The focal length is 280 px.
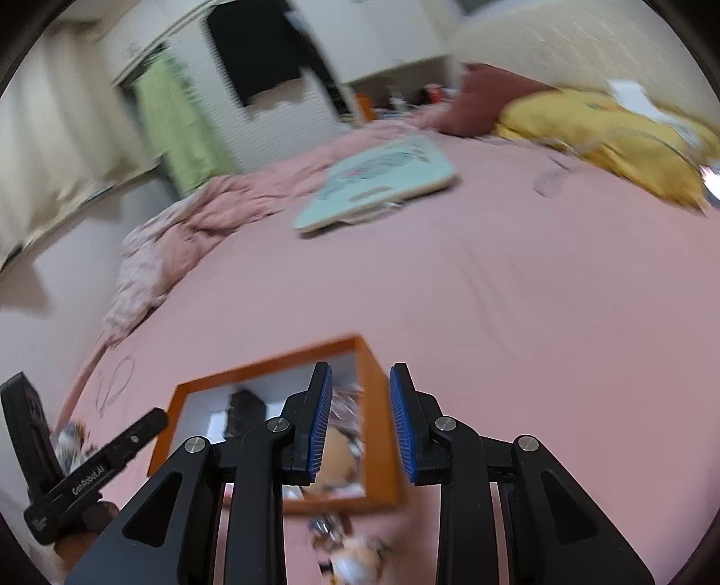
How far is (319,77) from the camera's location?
114.6cm

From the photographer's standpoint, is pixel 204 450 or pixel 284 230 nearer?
pixel 204 450

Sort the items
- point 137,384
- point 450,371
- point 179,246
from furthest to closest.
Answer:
1. point 179,246
2. point 137,384
3. point 450,371

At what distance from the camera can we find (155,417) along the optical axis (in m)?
0.149

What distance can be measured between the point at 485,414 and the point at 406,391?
0.127 meters

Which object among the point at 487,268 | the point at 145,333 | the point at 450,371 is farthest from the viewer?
the point at 145,333

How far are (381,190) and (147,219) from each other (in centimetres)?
111.0

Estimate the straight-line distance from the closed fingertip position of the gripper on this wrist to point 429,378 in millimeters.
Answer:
115

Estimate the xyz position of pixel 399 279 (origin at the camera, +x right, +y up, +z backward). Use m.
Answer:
(0.050, 0.028, -0.339)

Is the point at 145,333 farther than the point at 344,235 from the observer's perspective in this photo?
Yes

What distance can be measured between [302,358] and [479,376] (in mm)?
146

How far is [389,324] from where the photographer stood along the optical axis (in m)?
0.290

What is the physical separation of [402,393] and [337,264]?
13.85 inches

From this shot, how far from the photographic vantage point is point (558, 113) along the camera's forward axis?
15.61 inches

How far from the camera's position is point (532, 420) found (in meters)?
0.157

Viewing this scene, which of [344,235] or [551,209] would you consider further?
[344,235]

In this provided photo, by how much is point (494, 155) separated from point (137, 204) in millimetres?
1701

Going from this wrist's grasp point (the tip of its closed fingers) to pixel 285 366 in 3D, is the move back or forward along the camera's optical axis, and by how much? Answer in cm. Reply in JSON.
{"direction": "forward", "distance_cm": 9.9}

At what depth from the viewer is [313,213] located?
57.8 centimetres

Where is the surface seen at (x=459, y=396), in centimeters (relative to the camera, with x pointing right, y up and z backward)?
(7.9, -7.4, -20.0)

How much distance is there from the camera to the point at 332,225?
557mm

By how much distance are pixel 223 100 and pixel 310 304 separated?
1561 mm

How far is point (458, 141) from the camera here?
2.278 feet

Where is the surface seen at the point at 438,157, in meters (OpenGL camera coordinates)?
(0.180, 0.328, -0.548)

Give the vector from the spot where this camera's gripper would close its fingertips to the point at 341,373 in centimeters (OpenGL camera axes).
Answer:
(-1.6, -2.4, -10.0)

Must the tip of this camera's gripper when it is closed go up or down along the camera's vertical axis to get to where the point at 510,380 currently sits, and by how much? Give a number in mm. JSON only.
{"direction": "down", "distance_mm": 25}

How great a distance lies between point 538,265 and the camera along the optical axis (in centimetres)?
25.3
